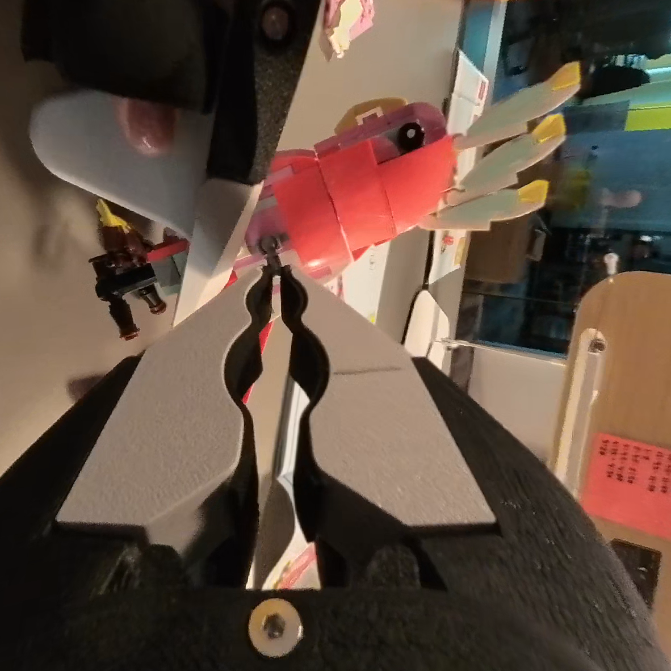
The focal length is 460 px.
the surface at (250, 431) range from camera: 80 millimetres
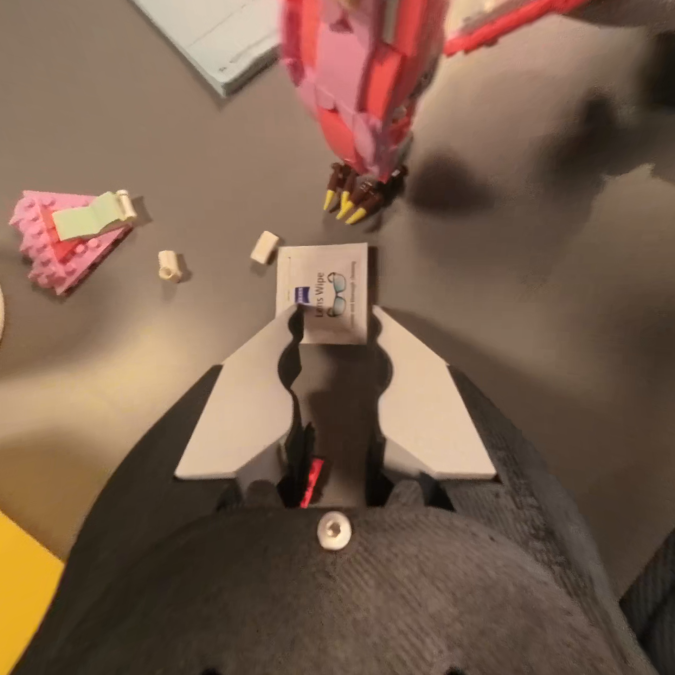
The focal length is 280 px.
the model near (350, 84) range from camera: 83 millimetres
